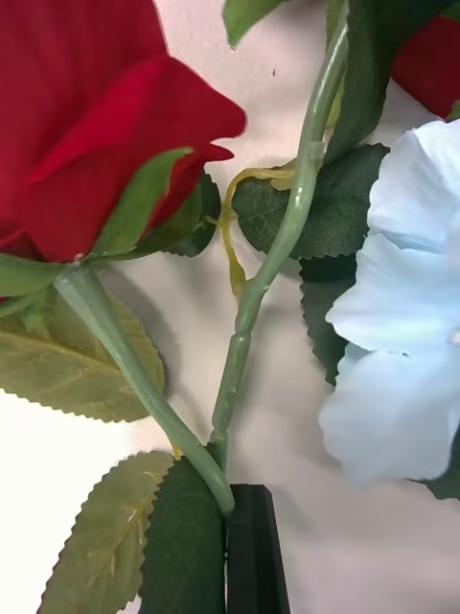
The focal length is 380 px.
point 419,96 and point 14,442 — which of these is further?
point 14,442

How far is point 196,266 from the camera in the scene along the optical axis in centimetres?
11.3

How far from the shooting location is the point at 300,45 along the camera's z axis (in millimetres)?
106

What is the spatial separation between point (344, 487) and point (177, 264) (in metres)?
0.08

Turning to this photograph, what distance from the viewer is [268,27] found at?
0.351ft

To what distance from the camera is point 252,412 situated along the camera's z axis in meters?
0.11

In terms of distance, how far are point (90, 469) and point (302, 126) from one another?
0.12 meters

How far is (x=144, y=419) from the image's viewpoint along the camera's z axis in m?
0.12

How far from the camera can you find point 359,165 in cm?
9.7

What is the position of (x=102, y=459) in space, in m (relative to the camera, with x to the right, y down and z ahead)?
(-0.040, 0.049, 0.120)

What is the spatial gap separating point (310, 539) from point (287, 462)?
0.03 metres

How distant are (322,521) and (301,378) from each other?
44 millimetres

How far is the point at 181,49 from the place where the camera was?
110 millimetres

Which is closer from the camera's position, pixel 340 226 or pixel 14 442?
pixel 340 226

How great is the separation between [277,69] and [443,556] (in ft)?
0.49

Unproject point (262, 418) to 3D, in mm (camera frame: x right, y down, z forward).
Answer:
(10, 34, 113)

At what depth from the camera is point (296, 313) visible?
0.11 m

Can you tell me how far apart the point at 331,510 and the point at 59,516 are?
0.09 m

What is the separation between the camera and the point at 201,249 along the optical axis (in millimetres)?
113

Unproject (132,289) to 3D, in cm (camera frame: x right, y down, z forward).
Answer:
(-2.9, -0.6, 11.6)
